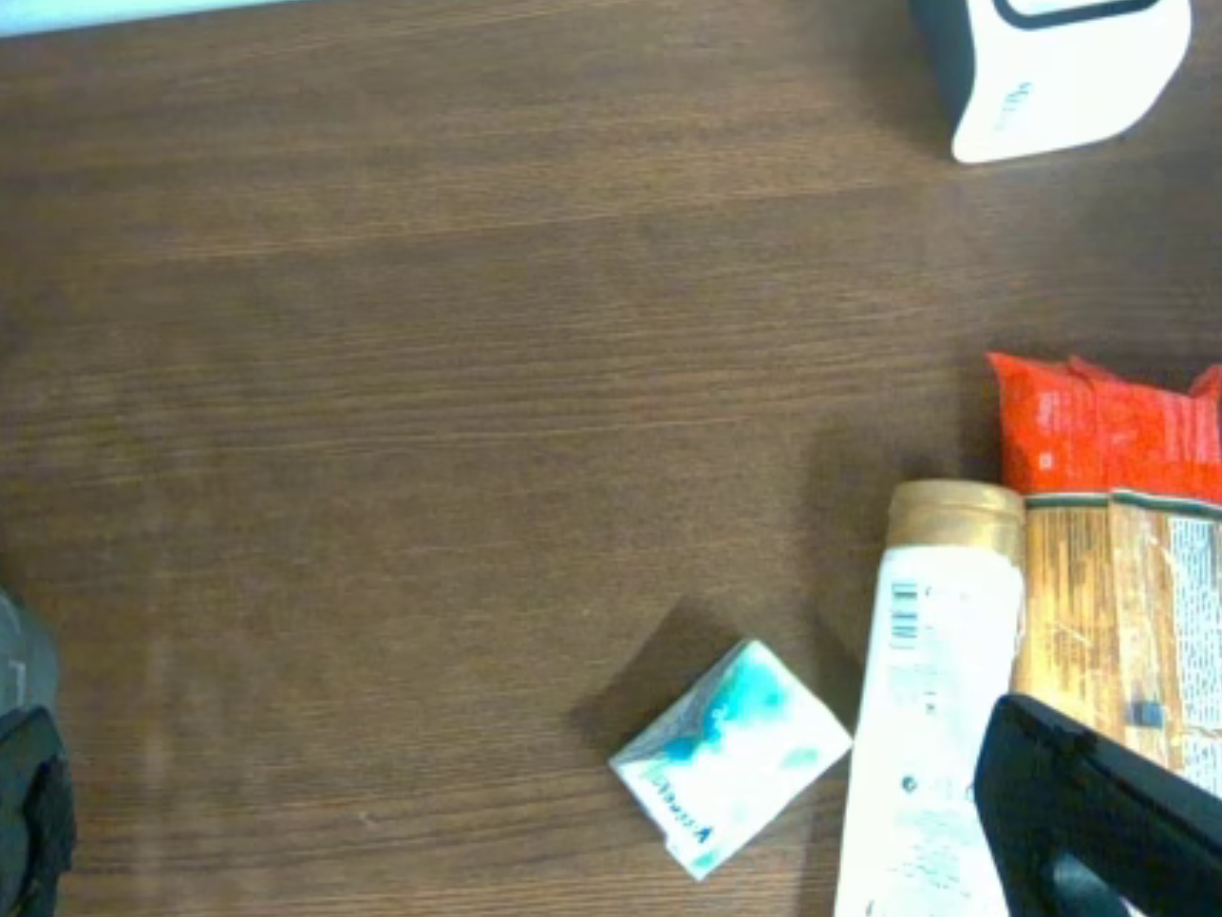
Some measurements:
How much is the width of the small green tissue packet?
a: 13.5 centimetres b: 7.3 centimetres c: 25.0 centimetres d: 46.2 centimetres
b
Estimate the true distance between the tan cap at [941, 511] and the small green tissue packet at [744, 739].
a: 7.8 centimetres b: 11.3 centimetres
b
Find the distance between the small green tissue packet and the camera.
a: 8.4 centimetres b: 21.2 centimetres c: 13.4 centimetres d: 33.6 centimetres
d
